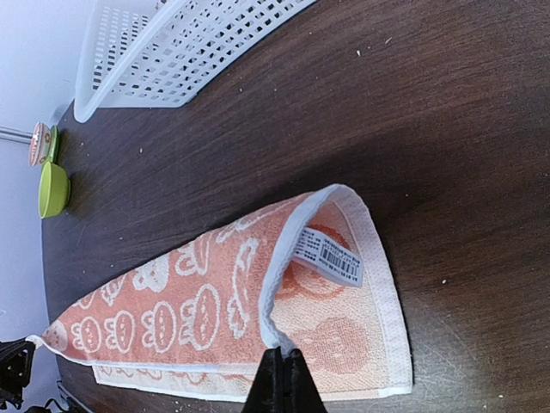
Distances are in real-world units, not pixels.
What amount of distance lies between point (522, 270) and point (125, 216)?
1.274 feet

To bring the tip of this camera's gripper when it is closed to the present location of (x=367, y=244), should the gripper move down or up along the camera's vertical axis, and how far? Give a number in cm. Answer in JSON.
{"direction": "up", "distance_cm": 3.1}

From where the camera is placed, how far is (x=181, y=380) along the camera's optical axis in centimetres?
24.7

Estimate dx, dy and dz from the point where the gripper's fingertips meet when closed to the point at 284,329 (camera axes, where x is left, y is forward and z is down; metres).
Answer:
(-0.002, 0.102, 0.033)

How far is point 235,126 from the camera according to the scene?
0.239 m

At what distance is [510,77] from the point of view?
0.127m

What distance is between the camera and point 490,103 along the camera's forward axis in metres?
0.135

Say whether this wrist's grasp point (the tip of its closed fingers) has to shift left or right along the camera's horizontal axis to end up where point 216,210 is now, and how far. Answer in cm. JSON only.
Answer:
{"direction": "left", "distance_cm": 5.4}

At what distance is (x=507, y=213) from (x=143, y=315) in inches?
12.42

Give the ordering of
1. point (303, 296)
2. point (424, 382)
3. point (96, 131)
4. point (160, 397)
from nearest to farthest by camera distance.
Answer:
point (424, 382) < point (303, 296) < point (160, 397) < point (96, 131)

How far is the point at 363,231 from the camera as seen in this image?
0.558 ft

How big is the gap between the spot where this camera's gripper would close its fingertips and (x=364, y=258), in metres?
0.093

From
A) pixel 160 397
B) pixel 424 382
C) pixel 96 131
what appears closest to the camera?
pixel 424 382

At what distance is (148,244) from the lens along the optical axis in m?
0.294

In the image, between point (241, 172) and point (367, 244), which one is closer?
point (367, 244)

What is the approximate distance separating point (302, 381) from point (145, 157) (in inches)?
12.20

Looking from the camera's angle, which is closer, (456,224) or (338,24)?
(456,224)

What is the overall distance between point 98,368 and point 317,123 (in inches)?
19.19

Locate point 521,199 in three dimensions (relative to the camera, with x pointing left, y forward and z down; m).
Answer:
(-0.134, 0.123, -0.003)

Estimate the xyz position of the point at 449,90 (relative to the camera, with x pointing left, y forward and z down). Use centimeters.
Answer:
(-10.5, 14.9, -7.0)

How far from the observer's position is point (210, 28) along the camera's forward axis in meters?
0.185

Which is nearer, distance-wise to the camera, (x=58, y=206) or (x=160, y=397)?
(x=160, y=397)

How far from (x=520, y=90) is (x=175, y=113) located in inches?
12.08

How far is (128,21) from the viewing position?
28.0 cm

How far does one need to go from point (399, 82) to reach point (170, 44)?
0.521ft

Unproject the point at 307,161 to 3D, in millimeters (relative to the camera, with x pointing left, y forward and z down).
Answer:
(-19, 199, -30)

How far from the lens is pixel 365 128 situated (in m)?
0.178
